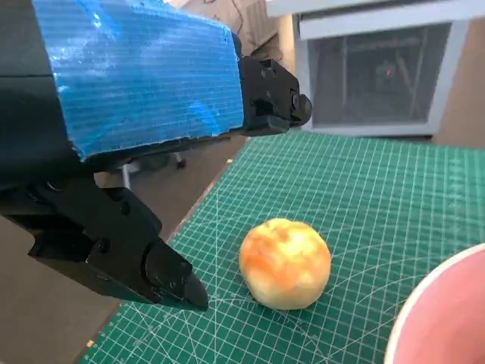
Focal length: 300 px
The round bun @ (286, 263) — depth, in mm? Maybe 227 mm.
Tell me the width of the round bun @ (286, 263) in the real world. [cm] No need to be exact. Around 7 cm across.
